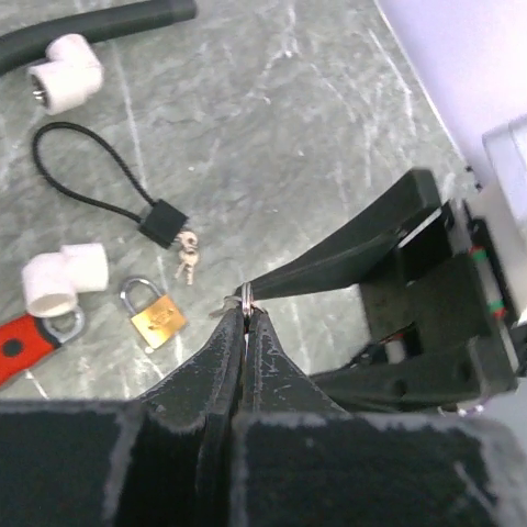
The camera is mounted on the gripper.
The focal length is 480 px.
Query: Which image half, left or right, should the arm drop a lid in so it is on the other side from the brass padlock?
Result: right
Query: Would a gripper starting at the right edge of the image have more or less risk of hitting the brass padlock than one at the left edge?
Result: less
